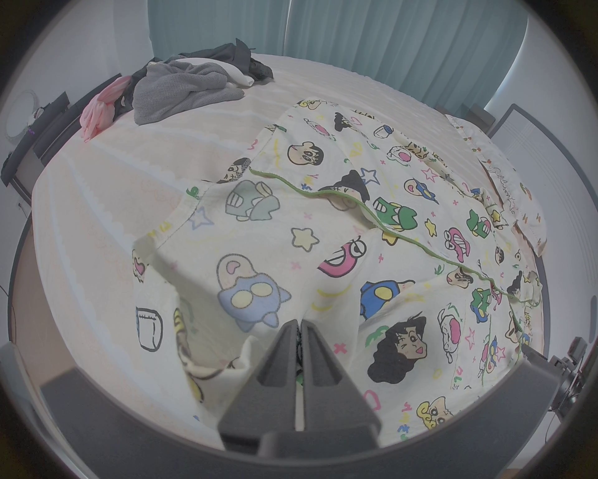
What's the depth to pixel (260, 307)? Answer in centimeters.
9.8 centimeters

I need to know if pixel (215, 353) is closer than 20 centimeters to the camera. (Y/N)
Y

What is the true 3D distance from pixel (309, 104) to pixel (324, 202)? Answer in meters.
0.223 meters

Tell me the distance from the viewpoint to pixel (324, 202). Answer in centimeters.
14.3 centimeters

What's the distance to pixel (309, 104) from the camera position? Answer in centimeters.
23.2 centimeters

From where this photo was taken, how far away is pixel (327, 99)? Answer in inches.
11.3 inches

